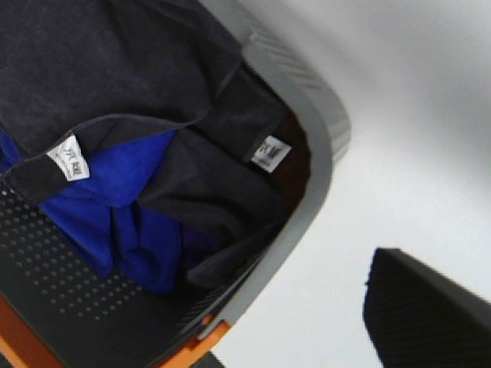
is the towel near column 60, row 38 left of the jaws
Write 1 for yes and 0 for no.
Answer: 1
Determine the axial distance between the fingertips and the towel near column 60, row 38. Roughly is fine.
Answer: Looks like 12 inches.
